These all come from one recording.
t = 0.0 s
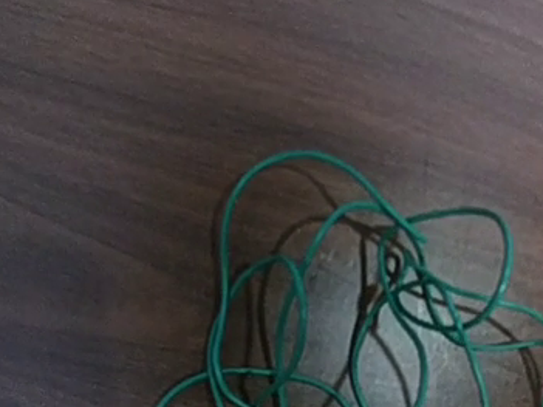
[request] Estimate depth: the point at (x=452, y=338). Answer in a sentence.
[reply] The camera sees the point at (x=452, y=338) at a depth of 158 millimeters.
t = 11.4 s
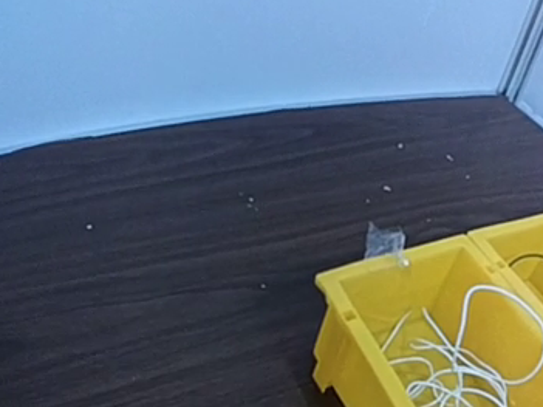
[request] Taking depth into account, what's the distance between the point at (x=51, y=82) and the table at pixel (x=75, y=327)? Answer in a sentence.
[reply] Measured point to point, the point at (x=51, y=82) and the table at pixel (x=75, y=327) are 269 millimeters apart.
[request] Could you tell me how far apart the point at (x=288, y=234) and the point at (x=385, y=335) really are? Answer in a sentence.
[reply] The point at (x=288, y=234) and the point at (x=385, y=335) are 123 millimeters apart.
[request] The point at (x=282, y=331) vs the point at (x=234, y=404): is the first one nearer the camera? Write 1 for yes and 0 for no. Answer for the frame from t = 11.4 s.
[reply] 0
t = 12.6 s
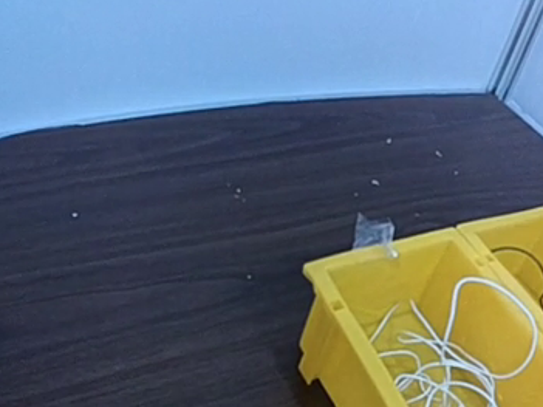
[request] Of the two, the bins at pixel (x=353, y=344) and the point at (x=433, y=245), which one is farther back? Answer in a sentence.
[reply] Comparing how far the bins at pixel (x=353, y=344) and the point at (x=433, y=245) are from the camera, the farther is the point at (x=433, y=245).
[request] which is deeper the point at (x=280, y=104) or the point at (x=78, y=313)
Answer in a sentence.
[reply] Of the point at (x=280, y=104) and the point at (x=78, y=313), the camera is farther from the point at (x=280, y=104).
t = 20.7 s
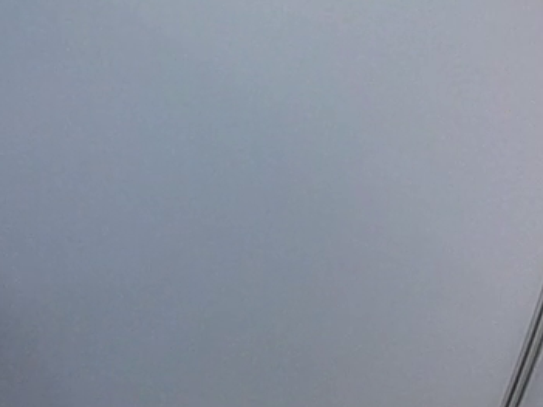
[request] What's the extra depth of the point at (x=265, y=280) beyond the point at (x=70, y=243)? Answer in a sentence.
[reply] The additional distance from the camera to the point at (x=265, y=280), beyond the point at (x=70, y=243), is 106 millimeters.
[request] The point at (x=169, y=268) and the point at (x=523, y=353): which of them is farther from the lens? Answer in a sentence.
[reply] From the camera's viewpoint, the farther of the point at (x=169, y=268) and the point at (x=523, y=353) is the point at (x=523, y=353).
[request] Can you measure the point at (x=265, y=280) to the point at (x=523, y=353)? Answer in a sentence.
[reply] The estimated distance from the point at (x=523, y=353) to the point at (x=265, y=280) is 616 millimeters.
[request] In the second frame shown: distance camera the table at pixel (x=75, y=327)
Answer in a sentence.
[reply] The camera depth at the table at pixel (x=75, y=327) is 342 millimeters.
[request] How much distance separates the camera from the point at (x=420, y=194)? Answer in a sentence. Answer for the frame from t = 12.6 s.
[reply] The point at (x=420, y=194) lies at roughly 499 millimeters from the camera.
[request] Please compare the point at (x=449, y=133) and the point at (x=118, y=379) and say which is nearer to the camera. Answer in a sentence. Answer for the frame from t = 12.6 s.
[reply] Out of the point at (x=449, y=133) and the point at (x=118, y=379), closest to the camera is the point at (x=118, y=379).
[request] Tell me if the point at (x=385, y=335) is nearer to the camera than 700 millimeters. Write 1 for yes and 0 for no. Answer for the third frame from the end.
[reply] 1
